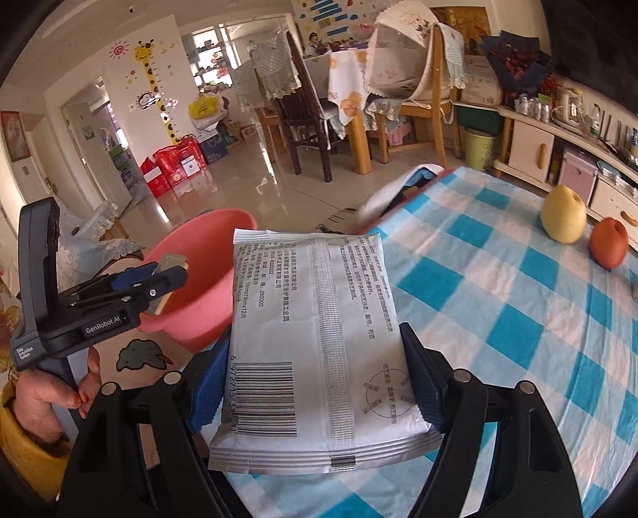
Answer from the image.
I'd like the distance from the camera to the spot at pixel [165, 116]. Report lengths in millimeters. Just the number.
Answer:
2157
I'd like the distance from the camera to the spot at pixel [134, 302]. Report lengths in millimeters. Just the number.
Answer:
126
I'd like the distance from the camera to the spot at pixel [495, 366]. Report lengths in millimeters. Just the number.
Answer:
161
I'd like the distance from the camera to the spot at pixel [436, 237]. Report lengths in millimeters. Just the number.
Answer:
287
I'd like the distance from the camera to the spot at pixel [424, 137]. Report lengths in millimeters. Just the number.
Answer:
1616
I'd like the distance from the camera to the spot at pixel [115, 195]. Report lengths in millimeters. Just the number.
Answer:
2402
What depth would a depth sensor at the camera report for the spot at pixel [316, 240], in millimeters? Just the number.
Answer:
147
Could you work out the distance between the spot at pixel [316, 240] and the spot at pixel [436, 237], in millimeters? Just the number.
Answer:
207
